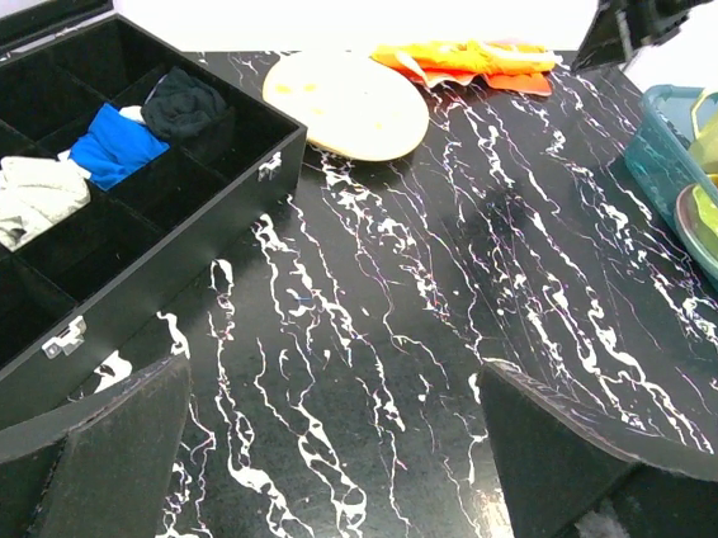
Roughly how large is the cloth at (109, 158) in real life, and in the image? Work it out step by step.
Actual size ≈ 6.5 cm
Opposite edges: (92, 180), (138, 124)
Apparent size = √((138 - 92)² + (180 - 124)²) = 72 px
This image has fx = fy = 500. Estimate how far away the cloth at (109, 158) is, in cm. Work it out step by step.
Distance = focal length · actual size / apparent size = 500 · 6.5 / 72 = 45.1 cm
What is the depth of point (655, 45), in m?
0.519
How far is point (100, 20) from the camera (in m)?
0.482
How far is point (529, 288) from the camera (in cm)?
52.4
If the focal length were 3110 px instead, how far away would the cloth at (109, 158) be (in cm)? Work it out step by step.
Distance = focal length · actual size / apparent size = 3110 · 6.5 / 72 = 280.8 cm
